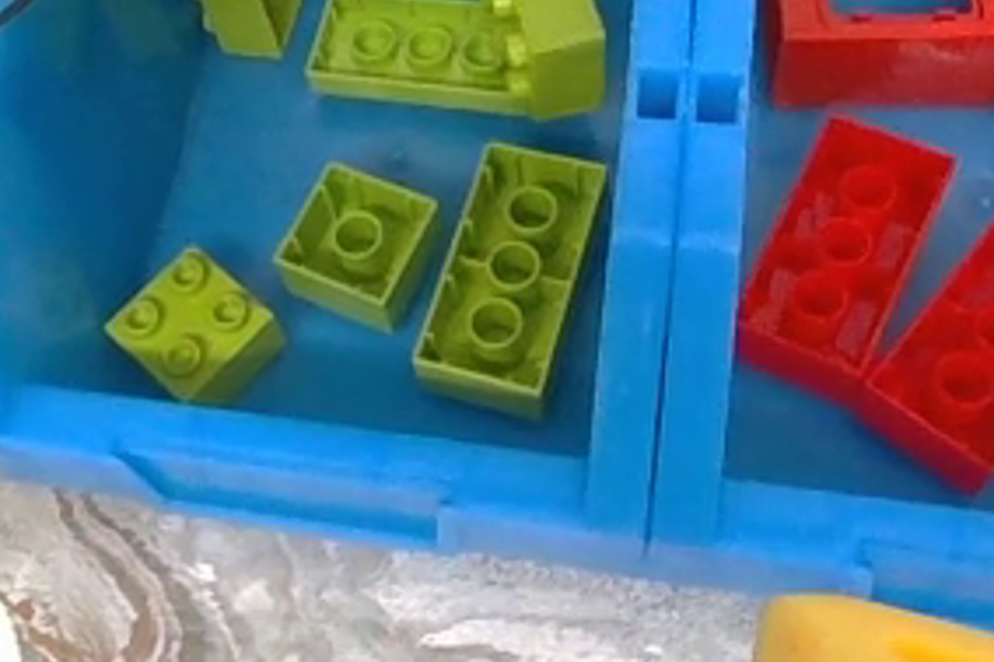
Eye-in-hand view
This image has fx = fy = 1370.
Does the red block at x=953, y=397 need to be pushed right or left to be horizontally centred in the photo? Left
Based on the image, is the green lego at x=201, y=331 less than 1 cm across? No
Taking the green brick at x=495, y=320 as the reference point, is the red block at x=953, y=397 to the right or to the left in the picture? Right
To bring the green lego at x=201, y=331 to the red block at x=953, y=397, is the motion to the right or to the left in the image? Right
Is the green brick at x=495, y=320 too wide to fit in a gripper that opens to 2 cm? Yes
